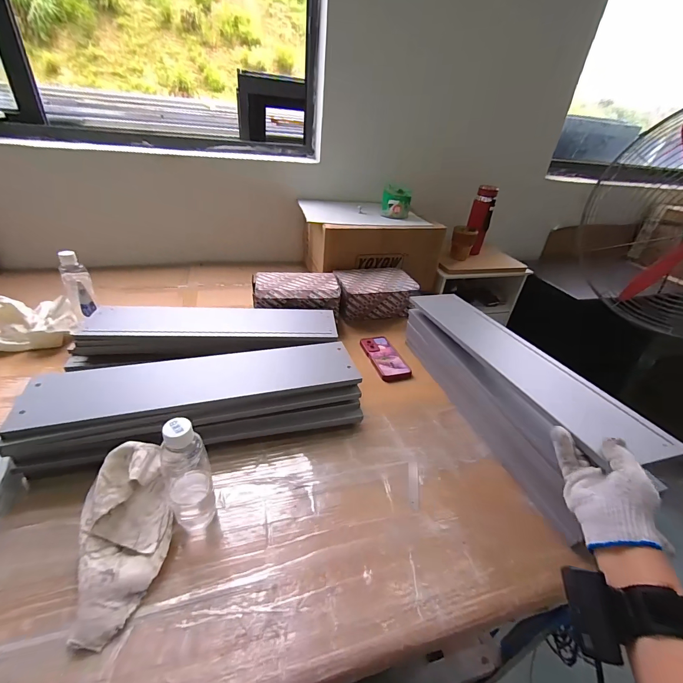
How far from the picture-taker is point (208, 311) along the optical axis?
0.889 m

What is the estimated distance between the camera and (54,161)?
3.607 feet

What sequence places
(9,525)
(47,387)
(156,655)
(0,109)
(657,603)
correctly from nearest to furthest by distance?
(657,603) → (156,655) → (9,525) → (47,387) → (0,109)

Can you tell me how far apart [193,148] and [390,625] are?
56.54 inches

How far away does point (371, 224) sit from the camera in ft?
3.702

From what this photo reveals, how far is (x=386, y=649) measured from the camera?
0.402m

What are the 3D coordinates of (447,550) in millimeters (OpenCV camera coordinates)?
(158, 310, 505)

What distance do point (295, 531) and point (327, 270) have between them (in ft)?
2.607

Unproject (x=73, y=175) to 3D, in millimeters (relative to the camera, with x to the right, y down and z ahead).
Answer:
(-901, -557, 1140)

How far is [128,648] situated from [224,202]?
4.332ft

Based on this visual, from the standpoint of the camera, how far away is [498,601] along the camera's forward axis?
45.5 centimetres

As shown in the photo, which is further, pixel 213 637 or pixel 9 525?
pixel 9 525

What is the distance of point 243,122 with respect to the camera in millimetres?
1495

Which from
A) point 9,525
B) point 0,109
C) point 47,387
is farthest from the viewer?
point 0,109

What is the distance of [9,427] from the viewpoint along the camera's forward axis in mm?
517

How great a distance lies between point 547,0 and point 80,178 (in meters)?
1.731

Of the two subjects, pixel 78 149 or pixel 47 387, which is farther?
pixel 78 149

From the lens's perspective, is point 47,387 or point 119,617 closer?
point 119,617

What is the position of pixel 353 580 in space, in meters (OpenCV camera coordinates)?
(0.016, 0.320, 0.455)

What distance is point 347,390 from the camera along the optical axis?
675mm

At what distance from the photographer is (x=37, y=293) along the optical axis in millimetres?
1056

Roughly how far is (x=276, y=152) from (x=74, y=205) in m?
0.728

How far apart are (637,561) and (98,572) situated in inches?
23.50
